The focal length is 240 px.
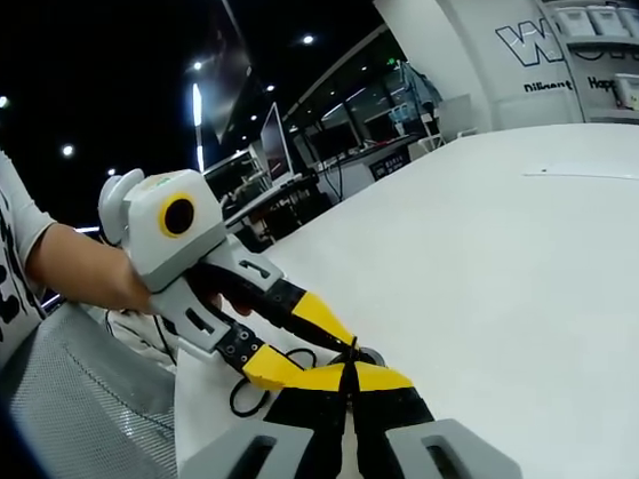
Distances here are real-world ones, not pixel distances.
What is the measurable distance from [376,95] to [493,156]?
3.590 m

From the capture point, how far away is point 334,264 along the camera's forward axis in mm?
320

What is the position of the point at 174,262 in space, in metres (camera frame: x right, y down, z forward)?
(-0.098, 0.014, 0.142)

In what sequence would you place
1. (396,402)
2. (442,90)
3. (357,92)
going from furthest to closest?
1. (357,92)
2. (442,90)
3. (396,402)

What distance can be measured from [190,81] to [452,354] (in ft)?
11.668

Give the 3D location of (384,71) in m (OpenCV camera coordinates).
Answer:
(0.917, -2.582, 2.950)

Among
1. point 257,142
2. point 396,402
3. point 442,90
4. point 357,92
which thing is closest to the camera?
point 396,402

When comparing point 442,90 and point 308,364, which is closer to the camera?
point 308,364

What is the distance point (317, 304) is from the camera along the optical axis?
0.487 ft

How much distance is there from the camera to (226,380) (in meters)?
0.197

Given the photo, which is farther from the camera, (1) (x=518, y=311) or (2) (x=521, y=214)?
(2) (x=521, y=214)

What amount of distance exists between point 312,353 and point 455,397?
0.390 ft

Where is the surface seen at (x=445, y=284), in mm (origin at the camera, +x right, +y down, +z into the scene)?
(104, 37, 180)

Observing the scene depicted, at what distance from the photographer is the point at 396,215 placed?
1.241 ft

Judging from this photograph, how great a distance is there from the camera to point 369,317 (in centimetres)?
19.3

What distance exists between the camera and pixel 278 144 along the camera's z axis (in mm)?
725

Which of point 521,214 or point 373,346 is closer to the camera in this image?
point 373,346

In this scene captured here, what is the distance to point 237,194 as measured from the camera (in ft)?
11.674

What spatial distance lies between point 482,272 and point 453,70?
2.424 m

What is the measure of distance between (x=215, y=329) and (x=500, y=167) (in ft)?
1.644

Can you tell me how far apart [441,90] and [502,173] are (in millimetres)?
2167

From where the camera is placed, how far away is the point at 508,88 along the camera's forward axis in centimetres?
138.6

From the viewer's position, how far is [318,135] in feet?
8.049
